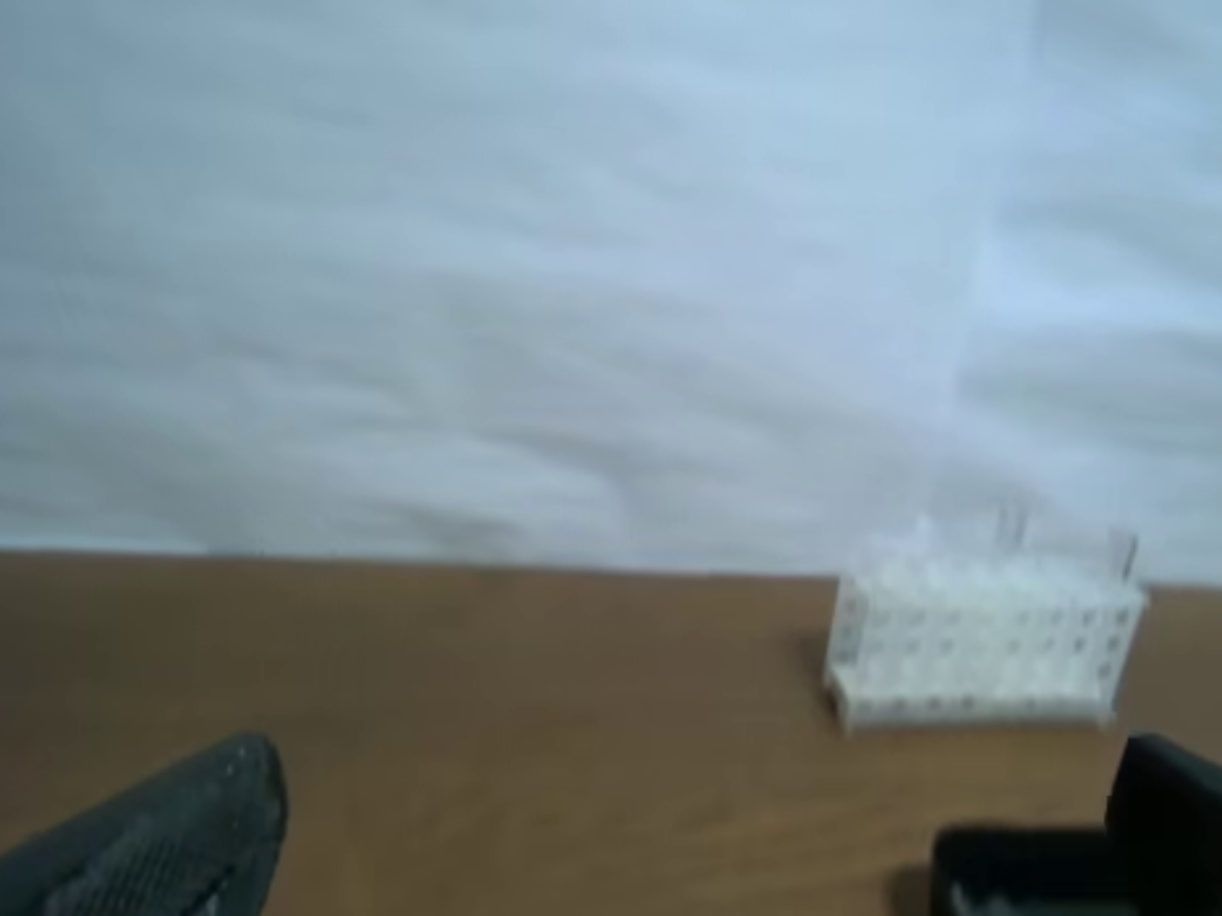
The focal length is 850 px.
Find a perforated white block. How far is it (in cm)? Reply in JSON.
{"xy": [974, 642], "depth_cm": 50.8}
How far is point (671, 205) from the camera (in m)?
0.57
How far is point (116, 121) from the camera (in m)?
0.52
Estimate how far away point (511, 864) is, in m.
0.39
